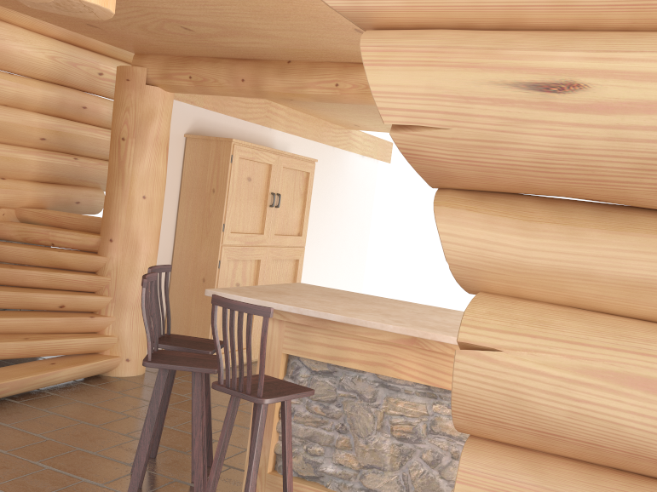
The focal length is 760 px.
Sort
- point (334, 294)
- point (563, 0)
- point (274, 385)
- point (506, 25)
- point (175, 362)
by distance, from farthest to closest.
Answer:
point (334, 294) > point (175, 362) > point (274, 385) > point (506, 25) > point (563, 0)

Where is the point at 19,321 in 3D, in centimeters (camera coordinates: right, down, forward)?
(-265, 65, 659)

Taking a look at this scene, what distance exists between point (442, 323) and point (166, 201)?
4.26m

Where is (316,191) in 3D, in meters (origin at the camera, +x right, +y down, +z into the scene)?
(-0.17, -0.77, 10.66)

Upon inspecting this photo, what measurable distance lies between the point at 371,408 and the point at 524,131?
2491 mm

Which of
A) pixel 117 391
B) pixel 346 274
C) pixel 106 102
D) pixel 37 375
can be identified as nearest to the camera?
pixel 37 375

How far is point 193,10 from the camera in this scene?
515 centimetres

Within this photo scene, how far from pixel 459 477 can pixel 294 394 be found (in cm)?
173

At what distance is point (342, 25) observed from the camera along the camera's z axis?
4983 millimetres

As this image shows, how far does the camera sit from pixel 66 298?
6975 millimetres

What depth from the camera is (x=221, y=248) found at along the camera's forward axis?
7733 mm

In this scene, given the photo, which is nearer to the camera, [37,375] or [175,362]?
[175,362]

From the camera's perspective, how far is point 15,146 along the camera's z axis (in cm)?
761

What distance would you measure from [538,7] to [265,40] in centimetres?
378

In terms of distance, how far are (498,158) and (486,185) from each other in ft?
0.44

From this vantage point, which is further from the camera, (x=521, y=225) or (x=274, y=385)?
(x=274, y=385)

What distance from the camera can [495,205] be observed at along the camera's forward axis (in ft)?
7.81

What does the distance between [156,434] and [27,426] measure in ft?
3.50

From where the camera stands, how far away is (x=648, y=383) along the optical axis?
2034 mm

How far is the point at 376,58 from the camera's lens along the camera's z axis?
2.39m

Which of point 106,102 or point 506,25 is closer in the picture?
point 506,25

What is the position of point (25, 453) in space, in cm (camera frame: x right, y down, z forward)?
(-198, 135, 499)

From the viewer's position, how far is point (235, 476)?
16.4ft
